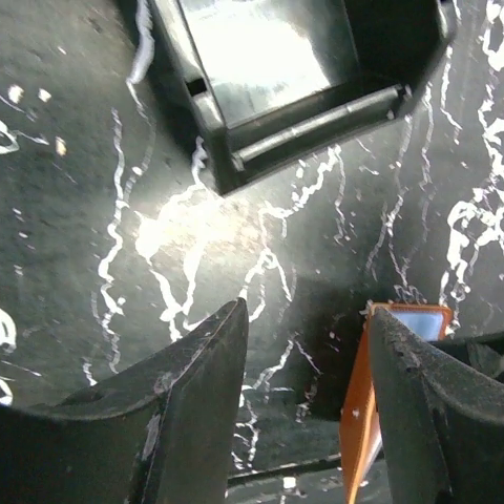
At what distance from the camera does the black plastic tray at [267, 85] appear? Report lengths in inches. Roughly 9.8 inches
